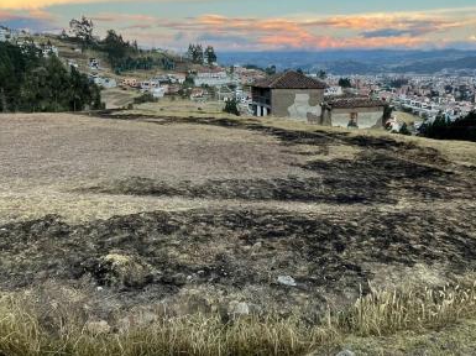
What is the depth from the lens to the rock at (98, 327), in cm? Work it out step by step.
Edge pixels: (87, 328), (110, 326)
Physical span parallel to the image plane ≈ 26.2 cm
Apparent span = √((110 - 87)² + (328 - 326)²) = 23 px
Focal length ≈ 440 px
Distance = focal length × physical span / apparent span = 440 × 26.2 / 23 = 501.2 cm
